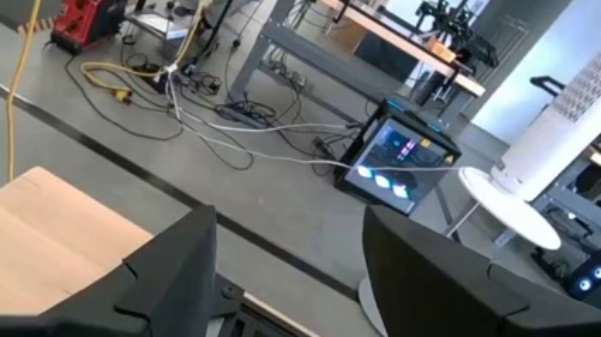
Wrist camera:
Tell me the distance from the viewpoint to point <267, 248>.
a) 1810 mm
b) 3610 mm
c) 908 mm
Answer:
a)
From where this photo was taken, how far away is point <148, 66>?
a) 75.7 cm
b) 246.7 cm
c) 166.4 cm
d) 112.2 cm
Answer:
b)
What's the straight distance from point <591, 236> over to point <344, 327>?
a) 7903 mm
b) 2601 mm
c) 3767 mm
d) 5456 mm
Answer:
b)
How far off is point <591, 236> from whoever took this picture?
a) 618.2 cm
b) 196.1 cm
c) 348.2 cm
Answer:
c)
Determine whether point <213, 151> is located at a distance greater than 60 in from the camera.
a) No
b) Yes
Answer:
b)
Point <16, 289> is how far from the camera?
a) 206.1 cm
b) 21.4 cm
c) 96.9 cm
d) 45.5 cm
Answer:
b)
